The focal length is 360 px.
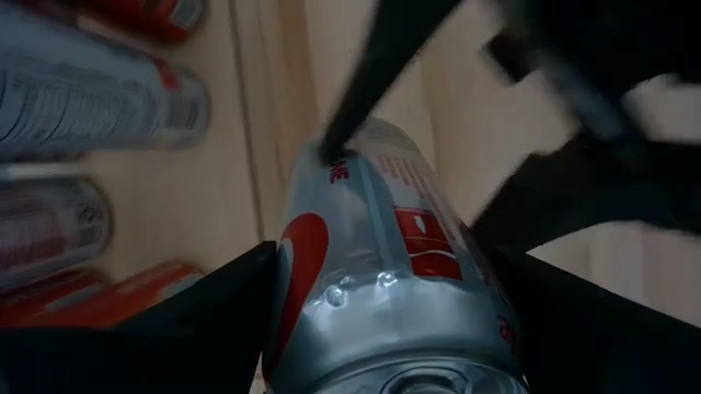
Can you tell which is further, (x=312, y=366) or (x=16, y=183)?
(x=16, y=183)

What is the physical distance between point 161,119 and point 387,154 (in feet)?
0.47

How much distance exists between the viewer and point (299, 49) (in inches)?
14.42

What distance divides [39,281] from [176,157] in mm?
115

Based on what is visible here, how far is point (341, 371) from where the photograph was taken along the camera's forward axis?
0.212ft

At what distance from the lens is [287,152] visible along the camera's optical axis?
1.252ft

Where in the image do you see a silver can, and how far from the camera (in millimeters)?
(382, 273), 68 millimeters

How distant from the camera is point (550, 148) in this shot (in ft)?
1.13

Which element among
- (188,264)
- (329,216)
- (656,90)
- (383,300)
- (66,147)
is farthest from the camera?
(656,90)

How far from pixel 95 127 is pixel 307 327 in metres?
0.15

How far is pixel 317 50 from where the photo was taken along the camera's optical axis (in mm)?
364

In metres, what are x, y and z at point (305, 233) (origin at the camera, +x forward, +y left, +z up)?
(0.087, 0.012, -0.008)

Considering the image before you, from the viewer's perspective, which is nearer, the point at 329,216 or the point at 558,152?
the point at 329,216

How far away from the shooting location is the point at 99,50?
151mm

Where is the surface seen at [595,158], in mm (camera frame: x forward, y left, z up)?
(128, -89, 15)

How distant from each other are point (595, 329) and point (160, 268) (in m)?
0.25

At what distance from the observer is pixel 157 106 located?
186mm

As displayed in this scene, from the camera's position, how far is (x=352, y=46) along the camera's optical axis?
1.175ft
